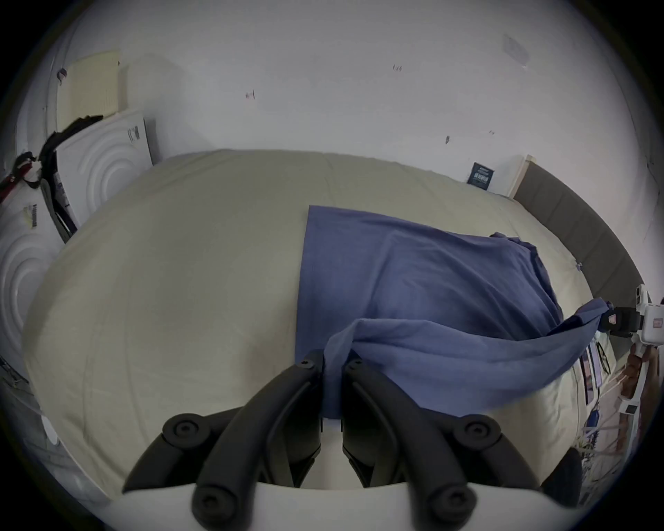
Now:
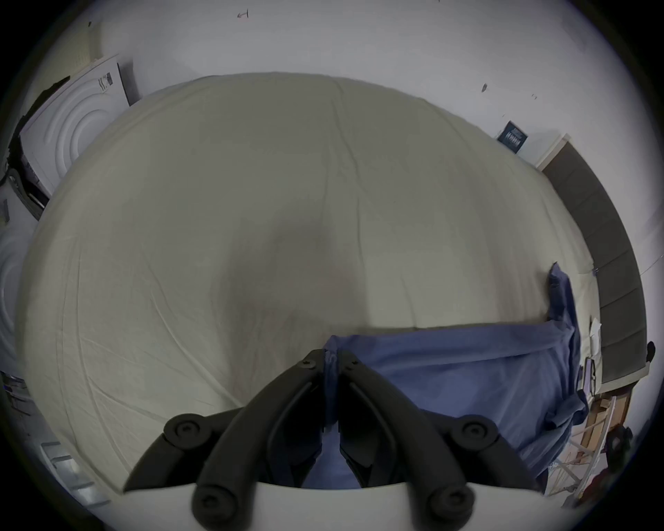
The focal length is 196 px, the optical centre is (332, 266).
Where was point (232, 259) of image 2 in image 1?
[272, 278]
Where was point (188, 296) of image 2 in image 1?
[243, 298]
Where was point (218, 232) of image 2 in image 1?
[261, 263]
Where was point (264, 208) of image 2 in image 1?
[289, 250]
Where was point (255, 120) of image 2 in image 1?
[273, 192]
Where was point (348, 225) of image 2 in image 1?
[342, 258]
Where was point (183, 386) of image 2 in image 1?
[234, 355]
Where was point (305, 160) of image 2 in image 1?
[312, 221]
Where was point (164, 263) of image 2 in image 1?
[223, 280]
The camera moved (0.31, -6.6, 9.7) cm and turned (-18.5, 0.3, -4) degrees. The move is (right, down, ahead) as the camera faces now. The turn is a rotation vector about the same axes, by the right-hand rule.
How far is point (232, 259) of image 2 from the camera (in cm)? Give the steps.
Same point in image 1: (272, 278)
Lens distortion: too large to triangulate
Estimated depth: about 15.0 cm
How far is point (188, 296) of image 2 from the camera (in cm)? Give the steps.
Same point in image 1: (243, 298)
Lens distortion: too large to triangulate
Estimated depth: about 13.1 cm
